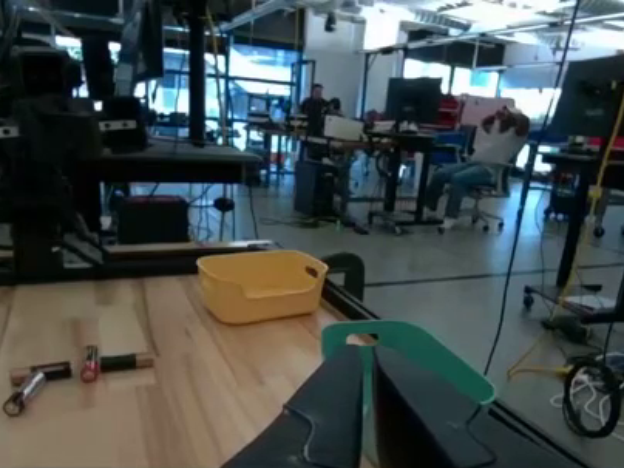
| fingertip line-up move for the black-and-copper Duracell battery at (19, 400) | Left: 24.9 centimetres; down: 17.6 centimetres |
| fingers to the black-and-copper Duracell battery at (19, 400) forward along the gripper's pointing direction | 24.7 centimetres |
